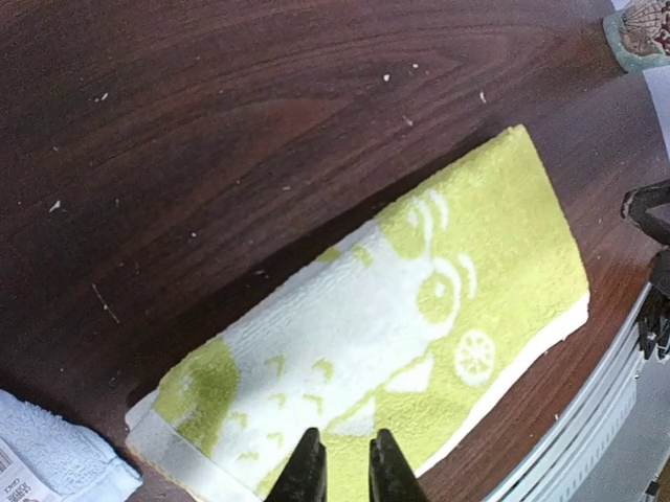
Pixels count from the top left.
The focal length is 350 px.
**Question:** Estimate how far from the lens pixel (513,207) is.
[A] 0.174 m [B] 0.261 m
**Answer:** [A] 0.174 m

**Question:** Report the depth value at pixel (373,72).
[A] 0.056 m [B] 0.155 m [C] 0.257 m [D] 0.094 m
**Answer:** [B] 0.155 m

**Question:** 0.56 m — is pixel (625,388) closer than that to the camera?
[A] Yes [B] No
**Answer:** [A] Yes

**Question:** From where this photo was taken, how far away is pixel (314,251)?
[A] 0.148 m [B] 0.260 m
**Answer:** [A] 0.148 m

**Question:** is pixel (544,138) more distant from the lens than pixel (586,69)
[A] Yes [B] No
**Answer:** [B] No

**Question:** How far apart are pixel (586,69) and pixel (513,207) in real space, point to point?
[A] 0.122 m [B] 0.071 m [C] 0.368 m [D] 0.212 m
**Answer:** [D] 0.212 m

**Question:** How far does pixel (373,72) sit from pixel (544,138)?
[A] 0.088 m [B] 0.137 m [C] 0.213 m
**Answer:** [B] 0.137 m

